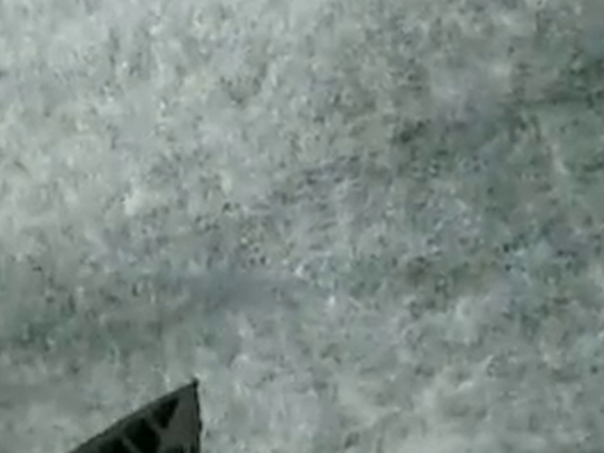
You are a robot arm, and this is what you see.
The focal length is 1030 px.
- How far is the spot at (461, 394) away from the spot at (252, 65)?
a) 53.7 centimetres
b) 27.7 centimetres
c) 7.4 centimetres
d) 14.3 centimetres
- c
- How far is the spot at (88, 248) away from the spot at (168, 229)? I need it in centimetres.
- 1.6 centimetres
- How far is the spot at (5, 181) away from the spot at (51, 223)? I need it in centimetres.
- 1.2 centimetres
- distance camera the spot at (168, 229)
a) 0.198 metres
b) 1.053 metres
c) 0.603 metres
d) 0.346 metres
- a
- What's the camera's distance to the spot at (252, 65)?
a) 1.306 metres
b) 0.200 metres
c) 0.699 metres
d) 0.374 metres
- b
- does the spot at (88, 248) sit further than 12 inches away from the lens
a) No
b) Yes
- a
